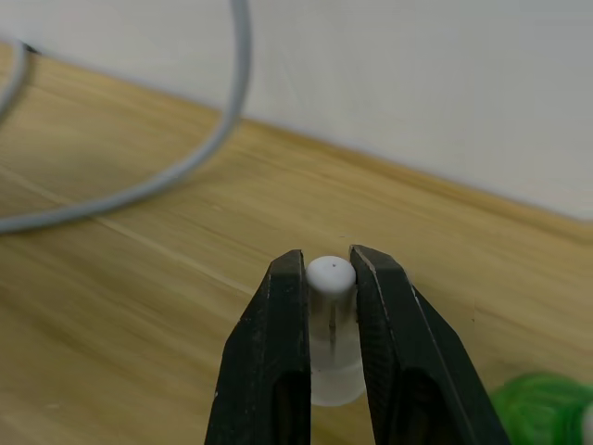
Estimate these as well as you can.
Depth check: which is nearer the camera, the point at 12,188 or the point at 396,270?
Going with the point at 396,270.
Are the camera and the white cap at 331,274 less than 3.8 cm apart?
No
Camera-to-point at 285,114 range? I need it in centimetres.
Looks like 19.7 cm.
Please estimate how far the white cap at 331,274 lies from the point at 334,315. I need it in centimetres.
Somewhere around 1.1 cm.
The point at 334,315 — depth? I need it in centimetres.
It's 9.1 cm away.
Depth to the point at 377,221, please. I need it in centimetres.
Close to 16.8 cm.
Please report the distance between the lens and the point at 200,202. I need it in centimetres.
About 17.2 cm from the camera.
